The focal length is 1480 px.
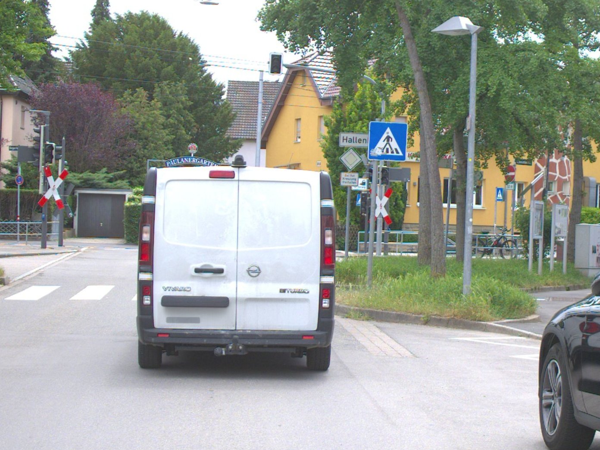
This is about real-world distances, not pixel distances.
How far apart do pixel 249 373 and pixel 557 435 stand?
189 inches

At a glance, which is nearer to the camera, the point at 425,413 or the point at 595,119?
the point at 425,413

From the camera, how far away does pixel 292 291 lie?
43.3 feet

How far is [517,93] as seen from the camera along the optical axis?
96.6 feet

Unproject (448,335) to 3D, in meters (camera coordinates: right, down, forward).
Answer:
(1.91, 1.42, 19.01)

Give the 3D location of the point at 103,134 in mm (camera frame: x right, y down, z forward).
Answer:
(-10388, -4734, 78082)

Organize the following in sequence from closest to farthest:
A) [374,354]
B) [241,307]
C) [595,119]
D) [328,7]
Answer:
1. [241,307]
2. [374,354]
3. [328,7]
4. [595,119]

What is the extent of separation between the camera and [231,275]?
42.5ft

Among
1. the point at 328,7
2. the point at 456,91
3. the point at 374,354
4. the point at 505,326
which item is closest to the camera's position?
the point at 374,354

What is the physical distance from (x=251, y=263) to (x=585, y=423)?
454 cm

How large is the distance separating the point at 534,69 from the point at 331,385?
58.5 feet

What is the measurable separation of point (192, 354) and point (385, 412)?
225 cm

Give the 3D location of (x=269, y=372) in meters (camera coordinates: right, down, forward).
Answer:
(-0.29, 1.40, 14.12)

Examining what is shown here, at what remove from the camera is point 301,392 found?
12726 millimetres

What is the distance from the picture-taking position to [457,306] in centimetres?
2065

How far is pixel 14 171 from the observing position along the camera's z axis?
7263cm

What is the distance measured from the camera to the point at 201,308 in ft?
43.1

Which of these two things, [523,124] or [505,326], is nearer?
[505,326]

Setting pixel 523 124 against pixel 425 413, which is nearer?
pixel 425 413

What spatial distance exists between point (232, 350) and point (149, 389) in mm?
838

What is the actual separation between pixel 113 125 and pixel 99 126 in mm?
719

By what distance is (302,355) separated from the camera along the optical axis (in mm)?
13119

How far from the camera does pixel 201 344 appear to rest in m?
13.1
